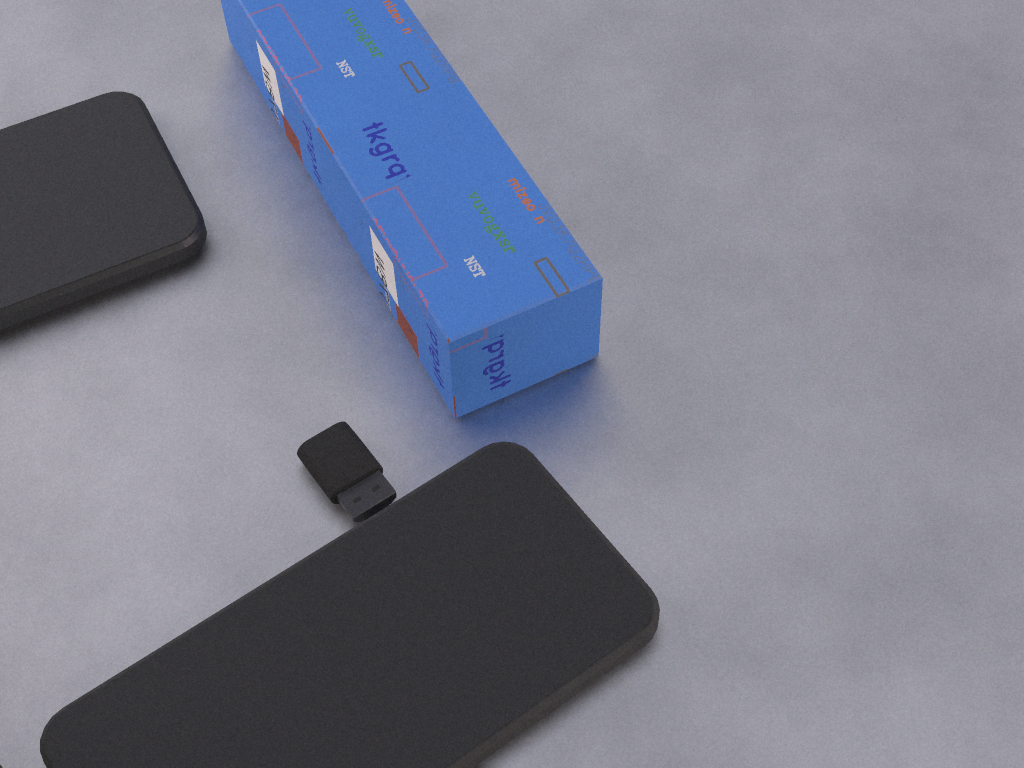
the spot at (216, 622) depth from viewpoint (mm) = 379
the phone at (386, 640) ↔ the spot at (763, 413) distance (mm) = 129
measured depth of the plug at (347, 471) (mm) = 404
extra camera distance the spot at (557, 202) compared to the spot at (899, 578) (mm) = 79
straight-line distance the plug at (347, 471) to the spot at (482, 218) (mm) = 81
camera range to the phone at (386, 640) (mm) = 375
